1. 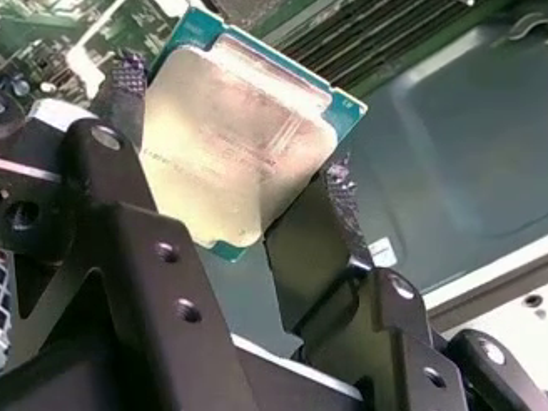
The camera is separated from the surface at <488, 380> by 114 mm.
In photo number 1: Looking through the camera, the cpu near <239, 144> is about 145 mm away.
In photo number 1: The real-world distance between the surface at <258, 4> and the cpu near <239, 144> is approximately 186 mm.
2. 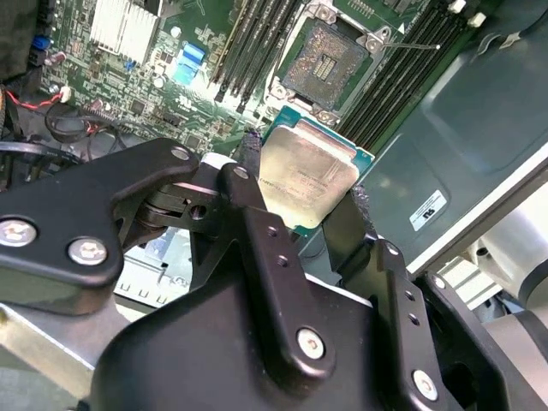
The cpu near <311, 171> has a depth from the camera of 142 mm.
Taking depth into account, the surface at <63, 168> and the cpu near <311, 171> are 238 mm apart.
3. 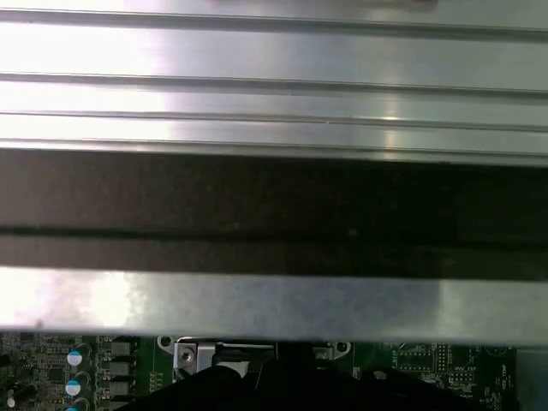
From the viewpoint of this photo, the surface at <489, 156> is 217 mm away.
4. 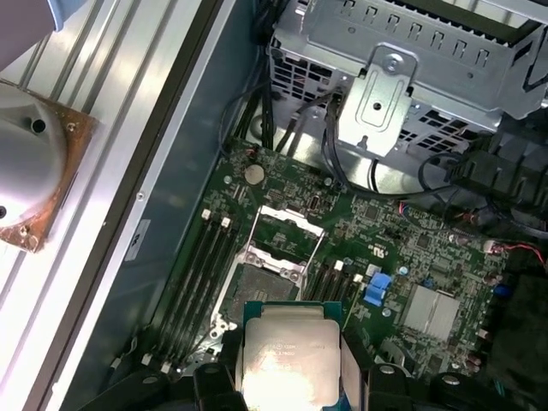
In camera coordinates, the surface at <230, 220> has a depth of 328 mm.
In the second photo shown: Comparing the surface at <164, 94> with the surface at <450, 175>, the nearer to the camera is the surface at <450, 175>.
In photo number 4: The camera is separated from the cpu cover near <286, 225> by 339 mm.
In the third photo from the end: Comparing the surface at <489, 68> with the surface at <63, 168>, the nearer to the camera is the surface at <489, 68>.
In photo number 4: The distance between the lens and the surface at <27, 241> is 353 mm.
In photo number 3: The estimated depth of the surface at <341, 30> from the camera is 212 mm.
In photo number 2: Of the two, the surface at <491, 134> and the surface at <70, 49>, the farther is the surface at <70, 49>.
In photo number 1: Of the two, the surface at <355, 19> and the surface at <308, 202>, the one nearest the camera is the surface at <308, 202>.
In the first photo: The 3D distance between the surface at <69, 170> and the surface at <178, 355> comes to 44 mm.
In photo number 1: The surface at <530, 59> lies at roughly 302 mm from the camera.
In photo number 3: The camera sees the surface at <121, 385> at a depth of 172 mm.
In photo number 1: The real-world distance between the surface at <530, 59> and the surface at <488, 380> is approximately 222 mm.
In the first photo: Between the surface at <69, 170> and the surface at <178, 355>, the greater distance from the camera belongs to the surface at <69, 170>.
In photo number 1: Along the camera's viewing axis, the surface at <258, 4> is 312 mm out.
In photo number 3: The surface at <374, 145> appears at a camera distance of 216 mm.
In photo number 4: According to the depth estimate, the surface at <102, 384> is 274 mm from the camera.
